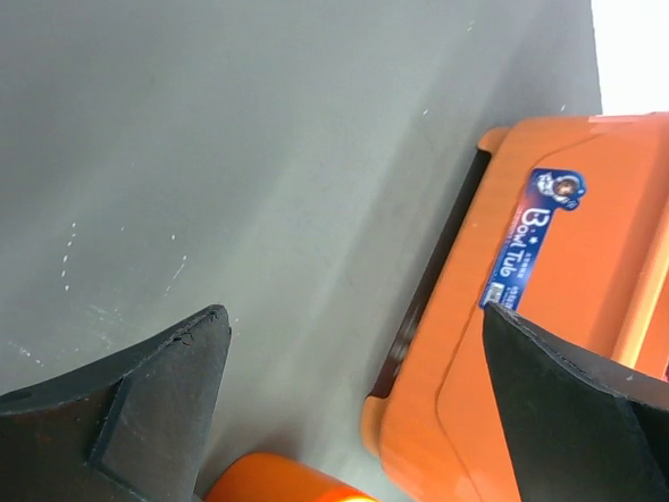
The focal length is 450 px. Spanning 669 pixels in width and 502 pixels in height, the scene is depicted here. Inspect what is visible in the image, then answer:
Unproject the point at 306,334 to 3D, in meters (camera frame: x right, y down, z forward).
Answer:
(-0.019, 0.055, 0.294)

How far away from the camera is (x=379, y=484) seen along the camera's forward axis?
0.410 m

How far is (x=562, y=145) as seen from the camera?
0.334 metres

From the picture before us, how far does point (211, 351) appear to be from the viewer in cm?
13.3

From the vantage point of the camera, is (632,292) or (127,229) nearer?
(127,229)

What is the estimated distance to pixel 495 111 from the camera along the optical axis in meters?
0.410

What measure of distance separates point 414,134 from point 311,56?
0.363 feet

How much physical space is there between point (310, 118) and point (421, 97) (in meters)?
0.111

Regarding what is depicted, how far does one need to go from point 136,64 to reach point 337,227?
0.491 feet

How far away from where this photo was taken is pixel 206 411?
128 millimetres

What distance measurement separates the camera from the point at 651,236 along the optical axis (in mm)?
266

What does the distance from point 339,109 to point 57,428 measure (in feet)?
0.775

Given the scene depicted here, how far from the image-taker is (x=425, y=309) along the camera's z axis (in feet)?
1.250

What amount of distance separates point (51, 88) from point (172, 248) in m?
0.080

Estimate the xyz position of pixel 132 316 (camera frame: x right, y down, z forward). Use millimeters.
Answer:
(-93, 30, 207)

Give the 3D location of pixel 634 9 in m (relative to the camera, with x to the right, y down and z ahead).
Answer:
(0.370, -0.298, 0.531)

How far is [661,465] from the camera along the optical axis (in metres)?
0.059

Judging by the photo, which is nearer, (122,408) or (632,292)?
(122,408)

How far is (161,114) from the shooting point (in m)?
0.197

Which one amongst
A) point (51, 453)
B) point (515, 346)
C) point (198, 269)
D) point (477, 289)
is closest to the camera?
point (51, 453)

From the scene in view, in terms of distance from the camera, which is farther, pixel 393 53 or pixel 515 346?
pixel 393 53

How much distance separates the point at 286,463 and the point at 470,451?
0.389 ft

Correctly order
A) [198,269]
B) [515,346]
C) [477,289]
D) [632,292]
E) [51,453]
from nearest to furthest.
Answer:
[51,453] < [515,346] < [198,269] < [632,292] < [477,289]
